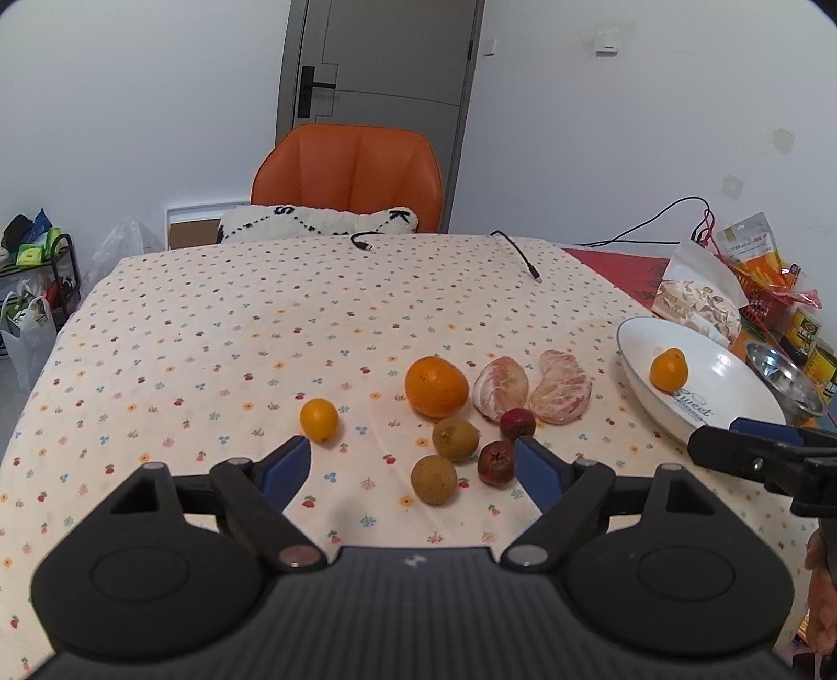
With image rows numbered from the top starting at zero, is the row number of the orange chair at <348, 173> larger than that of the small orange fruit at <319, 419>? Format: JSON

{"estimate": "no"}

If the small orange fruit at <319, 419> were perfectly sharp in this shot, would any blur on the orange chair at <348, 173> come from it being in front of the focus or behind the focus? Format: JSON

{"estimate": "behind the focus"}

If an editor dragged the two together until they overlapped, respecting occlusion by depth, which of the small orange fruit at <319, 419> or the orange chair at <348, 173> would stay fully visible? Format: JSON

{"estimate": "the small orange fruit"}

